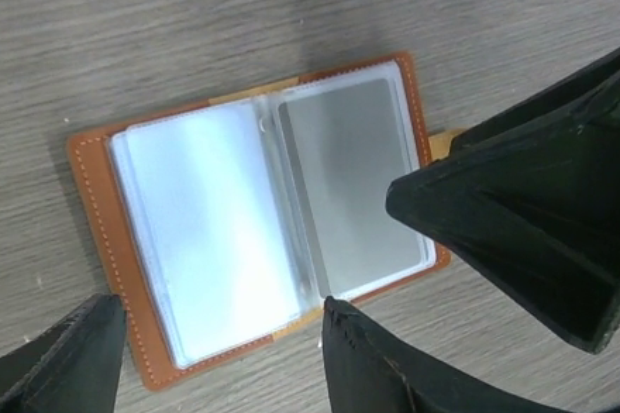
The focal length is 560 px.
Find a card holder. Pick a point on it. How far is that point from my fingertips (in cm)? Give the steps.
Where the fingertips would meet: pixel (221, 313), depth ≈ 14.9 cm
Card holder: pixel (237, 206), depth ≈ 22.4 cm
Forward = object depth − fingertip depth = 22.4 − 14.9 = 7.5 cm
Right of the fingertips ≈ 0.5 cm
Down from the fingertips ≈ -3.4 cm
Total distance = √(forward² + right² + down²) = √(7.5² + 0.5² + (-3.4)²) = 8.2 cm
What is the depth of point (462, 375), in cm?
9.1
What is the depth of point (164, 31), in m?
0.215
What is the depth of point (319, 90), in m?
0.232
